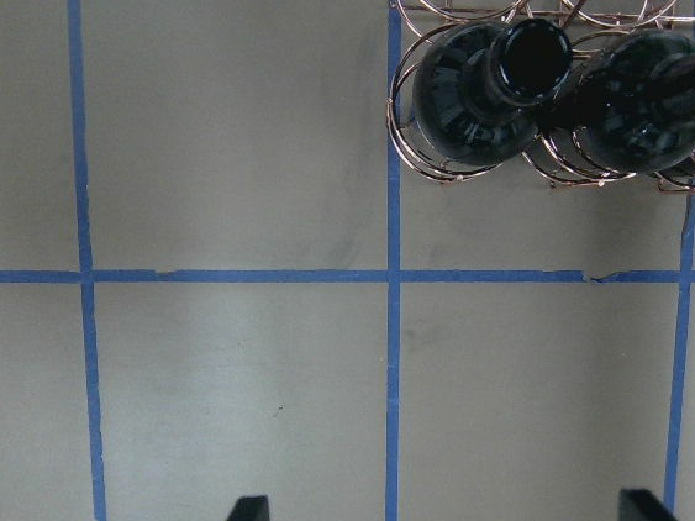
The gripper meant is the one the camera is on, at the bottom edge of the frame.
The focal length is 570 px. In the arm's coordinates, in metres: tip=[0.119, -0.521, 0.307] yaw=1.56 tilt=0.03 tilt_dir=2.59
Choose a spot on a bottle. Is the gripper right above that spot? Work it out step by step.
Bottle: pixel (635, 103)
Spot straight below the gripper: (407, 340)
Gap right in the picture ≈ 0.108 m
Gap up in the picture ≈ 0.143 m
Picture right, in the arm's axes = (cos(yaw), sin(yaw)) = (cos(1.56), sin(1.56)) = (0.011, 1.000)
Picture up, in the arm's axes = (-sin(yaw), cos(yaw)) = (-1.000, 0.011)
Move = gap right × picture right + gap up × picture up = 0.108 × (0.011, 1.000) + 0.143 × (-1.000, 0.011) = (-0.142, 0.110) m
Goal = tip + move = (0.119, -0.521) + (-0.142, 0.110) = (-0.023, -0.411) m
Length of the move = √((-0.142)² + 0.110²) = 0.180 m
Lined up (within 0.02 m)? 0.180 ≥ 0.02, so no
